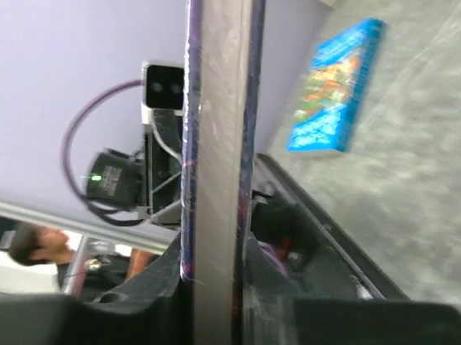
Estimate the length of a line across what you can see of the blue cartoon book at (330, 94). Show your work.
Actual span ≈ 20.2 cm
Edge pixels: (314, 152), (351, 27)
Span in the image = sqrt((351 - 314)^2 + (152 - 27)^2) = 130 px
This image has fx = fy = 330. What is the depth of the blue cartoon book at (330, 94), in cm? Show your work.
Depth = focal length * actual span / span in the image = 330 * 20.2 / 130 = 51.3 cm
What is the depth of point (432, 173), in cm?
31.3
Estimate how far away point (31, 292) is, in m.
2.930
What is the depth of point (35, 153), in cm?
71.1
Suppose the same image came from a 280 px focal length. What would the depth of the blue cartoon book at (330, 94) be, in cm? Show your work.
Depth = focal length * actual span / span in the image = 280 * 20.2 / 130 = 43.5 cm
